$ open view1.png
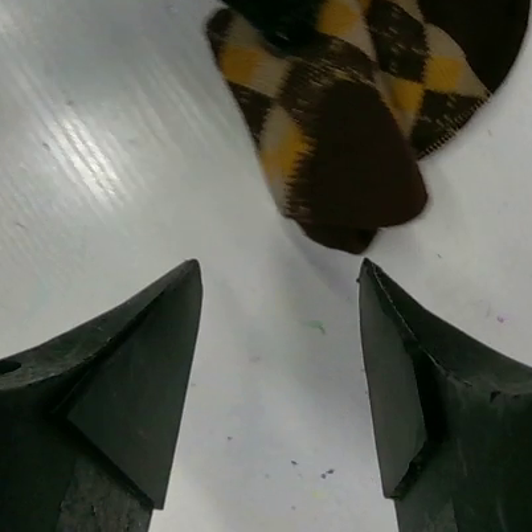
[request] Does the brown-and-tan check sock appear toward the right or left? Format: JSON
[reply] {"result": "right"}
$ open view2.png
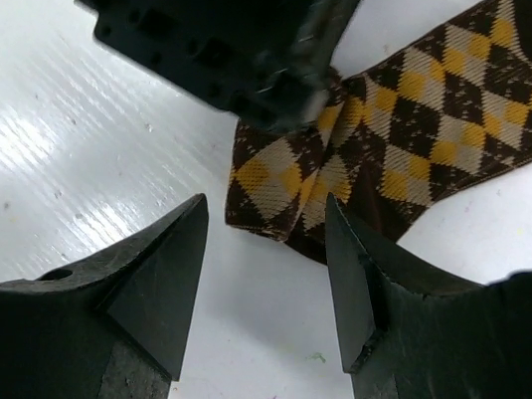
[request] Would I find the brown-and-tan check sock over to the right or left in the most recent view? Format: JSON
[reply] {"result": "right"}
